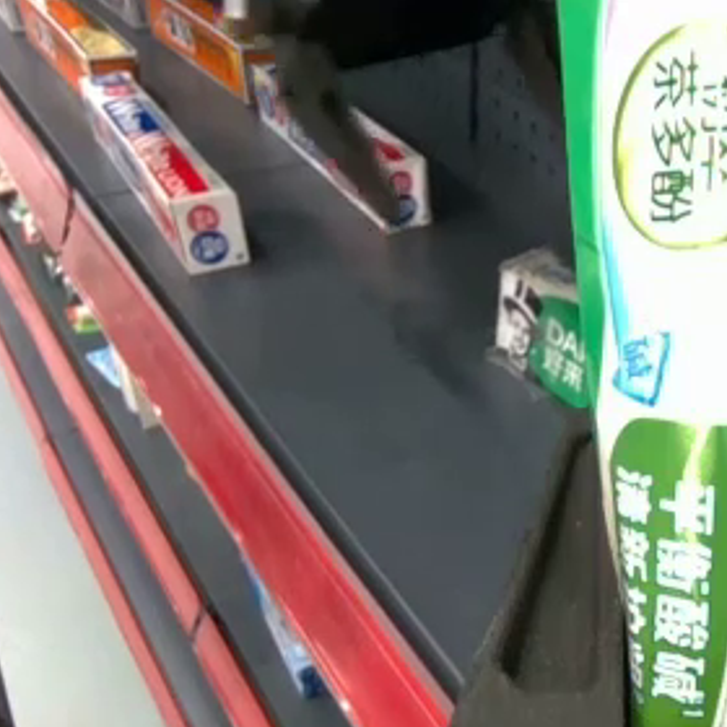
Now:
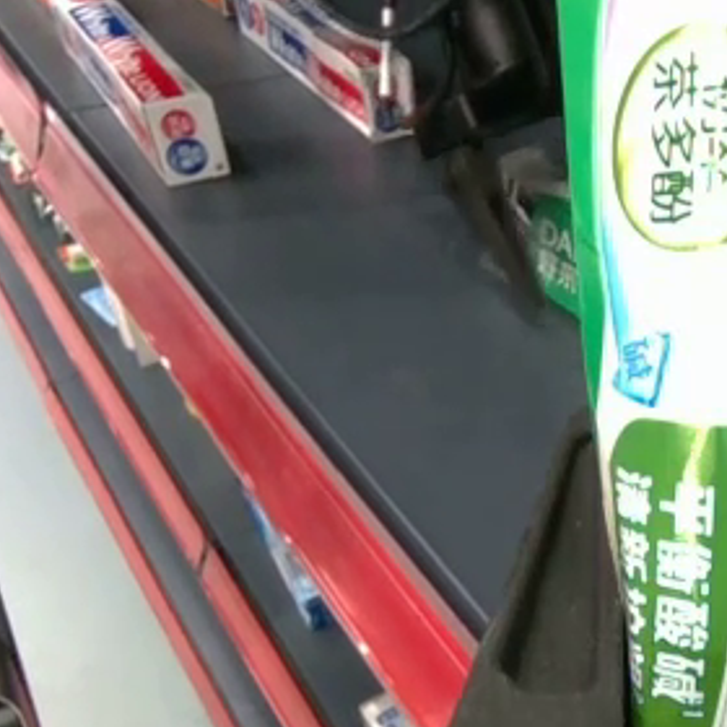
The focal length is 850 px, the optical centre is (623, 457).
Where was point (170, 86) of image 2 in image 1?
[196, 182]
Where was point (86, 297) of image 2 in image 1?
[92, 357]
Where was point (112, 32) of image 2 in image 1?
[143, 127]
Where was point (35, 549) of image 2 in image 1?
[22, 604]
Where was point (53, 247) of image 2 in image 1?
[61, 307]
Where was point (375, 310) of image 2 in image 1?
[385, 401]
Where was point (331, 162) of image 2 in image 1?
[345, 251]
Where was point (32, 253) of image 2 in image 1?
[38, 308]
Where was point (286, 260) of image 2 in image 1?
[301, 350]
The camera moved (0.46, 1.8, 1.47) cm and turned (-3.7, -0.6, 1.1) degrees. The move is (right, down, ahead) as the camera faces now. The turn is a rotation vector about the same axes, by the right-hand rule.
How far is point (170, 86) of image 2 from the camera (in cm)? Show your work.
Match in image 1: (196, 182)
Lens distortion: small
Corrected for the turn = (196, 182) rotated by (3.7, 0.6, -1.1) degrees = (192, 130)
Parallax in y = 130 - 86 = 44 px
Pixels from centre = 130 - 457 = -327 px
Depth = (focal length × move down - pixels from centre × move ahead) / parallax = (850 × 1.8 - (-327) × 1.47) / 44 = (1530 - (-480.69)) / 44 = 2010.69 / 44 = 45.7 cm
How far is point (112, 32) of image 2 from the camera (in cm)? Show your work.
Match in image 1: (143, 127)
Lens distortion: small
Corrected for the turn = (143, 127) rotated by (3.7, 0.6, -1.1) degrees = (135, 74)
Parallax in y = 74 - 32 = 42 px
Pixels from centre = 74 - 457 = -383 px
Depth = (focal length × move down - pixels from centre × move ahead) / parallax = (850 × 1.8 - (-383) × 1.47) / 42 = (1530 - (-563.01)) / 42 = 2093.01 / 42 = 49.8 cm
